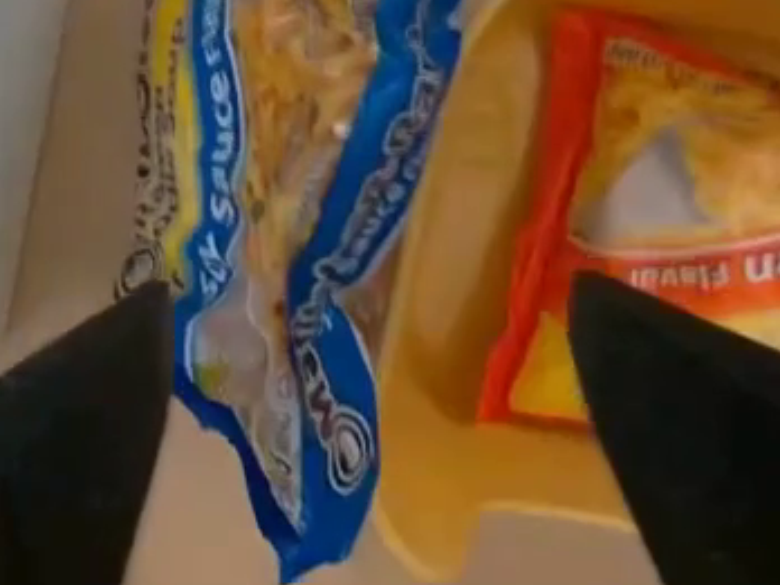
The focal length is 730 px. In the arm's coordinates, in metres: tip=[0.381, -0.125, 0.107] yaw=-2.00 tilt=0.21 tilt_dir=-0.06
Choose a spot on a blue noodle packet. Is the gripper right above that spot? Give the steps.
Blue noodle packet: at (312, 187)
Spot straight below the gripper: (370, 274)
Error right in the picture ≈ -0.011 m
Error up in the picture ≈ 0.017 m
Picture right, in the arm's axes = (cos(yaw), sin(yaw)) = (cos(-2.00), sin(-2.00)) = (-0.416, -0.909)
Picture up, in the arm's axes = (-sin(yaw), cos(yaw)) = (0.909, -0.416)
Move = error right × picture right + error up × picture up = -0.011 × (-0.416, -0.909) + 0.017 × (0.909, -0.416) = (0.020, 0.003) m
Goal = tip + move = (0.381, -0.125) + (0.020, 0.003) = (0.401, -0.122) m
Distance to move = √(0.020² + 0.003²) = 0.02022 m
Lined up (within 0.02 m)? 0.02022 ≥ 0.02, so no
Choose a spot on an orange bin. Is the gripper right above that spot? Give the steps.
Orange bin: at (447, 332)
Spot straight below the gripper: (370, 274)
Error right in the picture ≈ 0.026 m
Error up in the picture ≈ -0.042 m
Picture right, in the arm's axes = (cos(yaw), sin(yaw)) = (cos(-2.00), sin(-2.00)) = (-0.416, -0.909)
Picture up, in the arm's axes = (-sin(yaw), cos(yaw)) = (0.909, -0.416)
Move = error right × picture right + error up × picture up = 0.026 × (-0.416, -0.909) + (-0.042) × (0.909, -0.416) = (-0.049, -0.006) m
Goal = tip + move = (0.381, -0.125) + (-0.049, -0.006) = (0.332, -0.131) m
Distance to move = √((-0.049)² + (-0.006)²) = 0.049 m
Lined up (within 0.02 m)? 0.049 ≥ 0.02, so no
